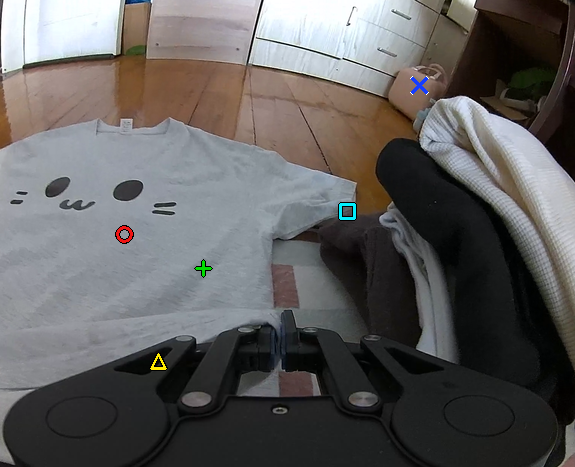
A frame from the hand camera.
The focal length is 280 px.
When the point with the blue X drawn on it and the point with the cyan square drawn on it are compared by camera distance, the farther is the point with the blue X drawn on it.
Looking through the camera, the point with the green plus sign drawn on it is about 0.27 metres away.
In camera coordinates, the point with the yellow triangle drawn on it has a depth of 0.07 metres.
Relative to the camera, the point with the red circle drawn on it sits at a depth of 0.27 metres.
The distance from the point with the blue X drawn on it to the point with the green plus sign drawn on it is 1.09 metres.
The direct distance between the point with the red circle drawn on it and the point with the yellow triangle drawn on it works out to 0.24 metres.
